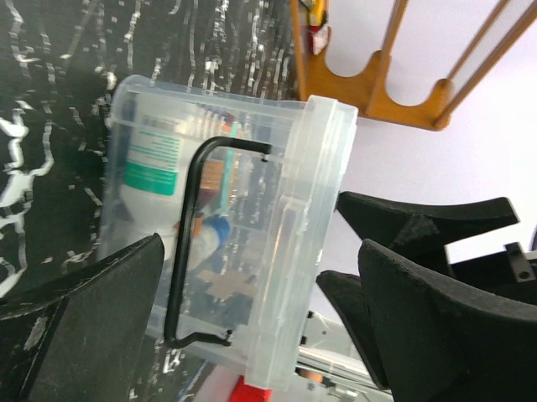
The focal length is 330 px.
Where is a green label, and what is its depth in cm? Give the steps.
Position in the image: (143, 177)
Endpoints: (125, 173), (174, 185)
Span in pixels = √((174 - 125)² + (185 - 173)²) = 50 px
True span ≈ 2.9 cm
Distance = focal length × true span / span in pixels = 330 × 2.9 / 50 = 19.1 cm
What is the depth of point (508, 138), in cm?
74.9
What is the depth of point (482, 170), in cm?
77.0
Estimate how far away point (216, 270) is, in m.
0.182
